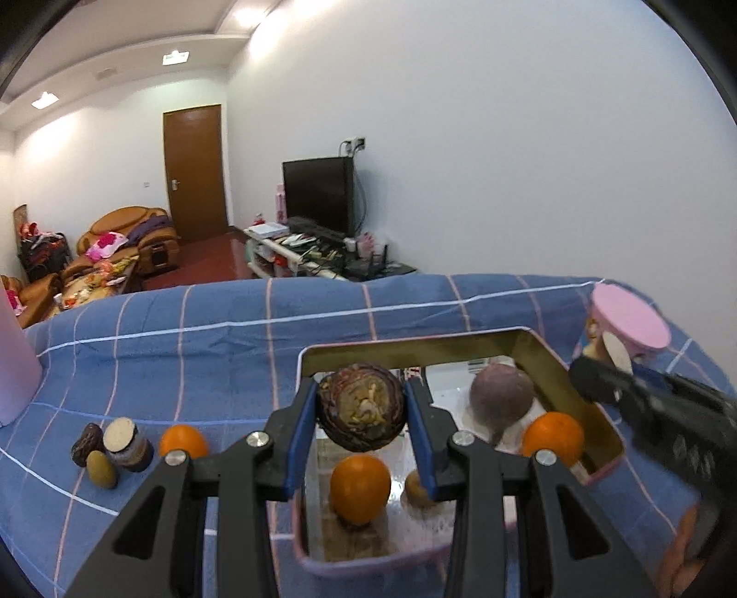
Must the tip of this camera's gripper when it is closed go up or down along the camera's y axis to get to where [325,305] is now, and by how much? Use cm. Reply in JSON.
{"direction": "up", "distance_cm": 4.3}

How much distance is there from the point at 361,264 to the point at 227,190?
345.8 cm

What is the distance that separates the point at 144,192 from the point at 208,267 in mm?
1774

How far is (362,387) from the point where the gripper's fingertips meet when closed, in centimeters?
2.5

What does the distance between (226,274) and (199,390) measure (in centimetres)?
262.1

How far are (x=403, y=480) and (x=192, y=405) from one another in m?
0.18

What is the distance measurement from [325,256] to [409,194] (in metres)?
0.53

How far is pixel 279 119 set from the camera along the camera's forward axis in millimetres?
1941

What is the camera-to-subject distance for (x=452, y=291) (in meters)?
0.27

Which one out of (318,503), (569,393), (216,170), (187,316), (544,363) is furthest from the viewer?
(216,170)

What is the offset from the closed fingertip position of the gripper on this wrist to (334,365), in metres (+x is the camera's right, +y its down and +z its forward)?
(-0.020, 0.005, 0.088)

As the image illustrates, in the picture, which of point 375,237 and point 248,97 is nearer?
point 375,237

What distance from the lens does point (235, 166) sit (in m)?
3.18

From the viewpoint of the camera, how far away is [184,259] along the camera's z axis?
2971 millimetres

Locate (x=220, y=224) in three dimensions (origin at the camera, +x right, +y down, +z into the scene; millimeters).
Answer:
(-2121, -1375, 3777)

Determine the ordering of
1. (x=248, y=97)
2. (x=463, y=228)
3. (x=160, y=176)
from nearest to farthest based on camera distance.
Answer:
(x=463, y=228) → (x=248, y=97) → (x=160, y=176)

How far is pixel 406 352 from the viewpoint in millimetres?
220

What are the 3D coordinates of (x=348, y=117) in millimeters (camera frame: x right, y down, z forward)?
(-65, -1159, 1358)

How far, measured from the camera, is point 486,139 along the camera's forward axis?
847 mm

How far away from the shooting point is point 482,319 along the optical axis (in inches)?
9.98

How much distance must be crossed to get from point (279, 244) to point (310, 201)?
0.34 m

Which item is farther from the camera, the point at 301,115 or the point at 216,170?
the point at 216,170

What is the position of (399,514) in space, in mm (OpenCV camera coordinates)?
(23, 118, 135)

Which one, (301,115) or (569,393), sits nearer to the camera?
(569,393)

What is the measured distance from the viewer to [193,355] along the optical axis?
0.726 ft

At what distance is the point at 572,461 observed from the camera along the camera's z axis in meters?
0.13

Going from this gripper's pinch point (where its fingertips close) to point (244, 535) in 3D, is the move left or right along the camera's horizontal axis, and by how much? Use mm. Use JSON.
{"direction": "left", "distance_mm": 24}
